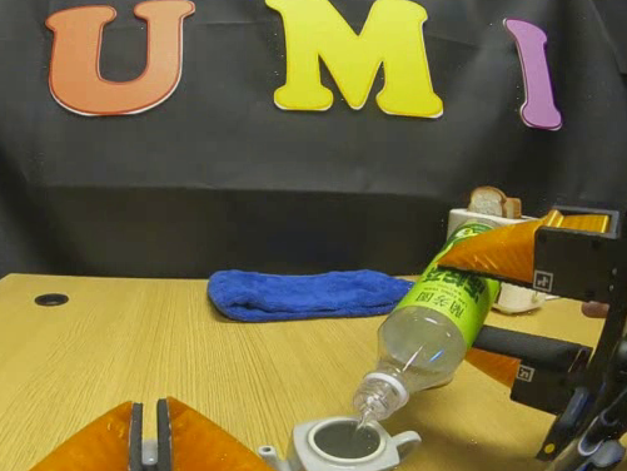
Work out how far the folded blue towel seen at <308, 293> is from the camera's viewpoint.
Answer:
It's about 58.5 centimetres away.
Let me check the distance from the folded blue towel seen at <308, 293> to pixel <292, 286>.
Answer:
About 3.5 centimetres, straight-line.
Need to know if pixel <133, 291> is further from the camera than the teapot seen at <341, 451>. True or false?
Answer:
True.
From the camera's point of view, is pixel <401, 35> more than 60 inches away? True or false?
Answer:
False.
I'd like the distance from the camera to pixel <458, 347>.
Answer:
It's about 20.6 centimetres away.
